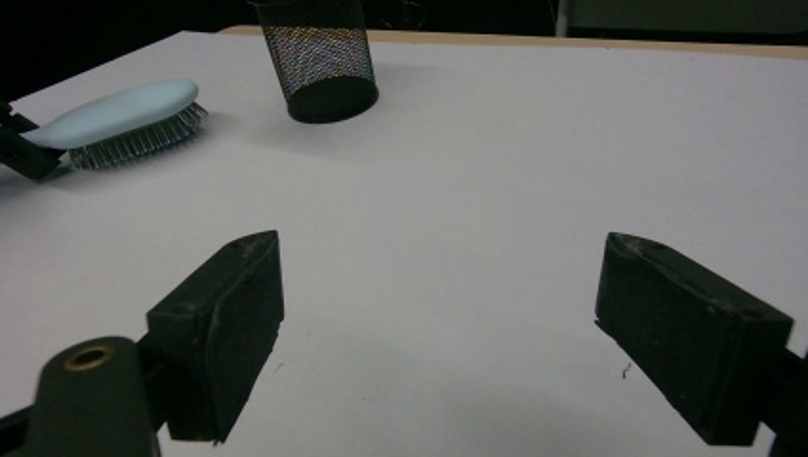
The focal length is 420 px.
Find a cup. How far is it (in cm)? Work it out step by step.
Position in the image: (315, 33)
Edges: (274, 64), (368, 46)
Size in pixels = sqrt((368 - 274)**2 + (64 - 46)**2) = 96 px
Actual size ~ 7.5 cm
Depth = focal length * actual size / size in pixels = 420 * 7.5 / 96 = 32.8 cm
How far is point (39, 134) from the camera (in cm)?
31.6
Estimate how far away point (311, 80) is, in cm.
32.3
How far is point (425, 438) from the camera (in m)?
0.153
